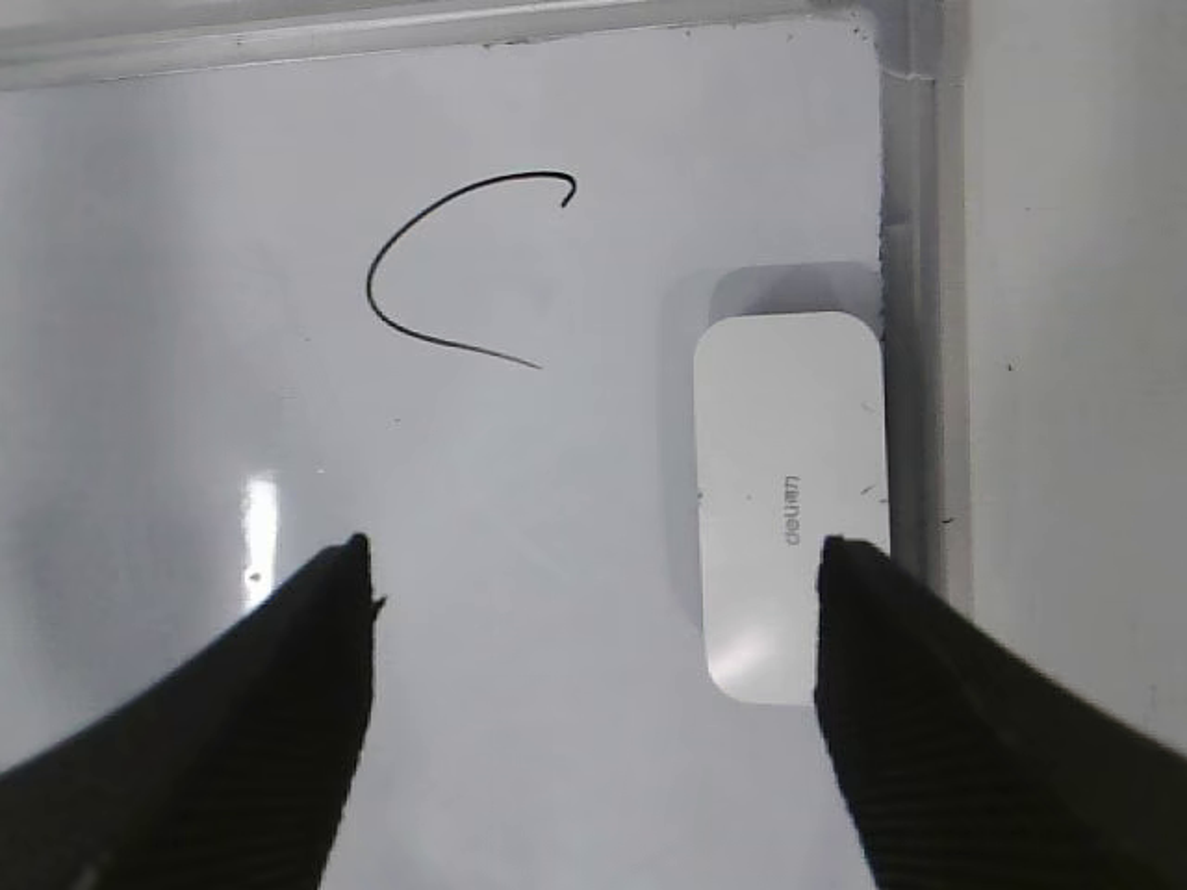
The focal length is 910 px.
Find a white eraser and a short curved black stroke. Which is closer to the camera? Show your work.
White eraser: at (789, 408), depth ≈ 29.4 cm
Short curved black stroke: at (529, 175), depth ≈ 33.8 cm
Depths: 29.4 < 33.8
Answer: white eraser
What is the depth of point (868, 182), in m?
0.315
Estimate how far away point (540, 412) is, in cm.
34.1
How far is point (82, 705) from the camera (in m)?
0.386
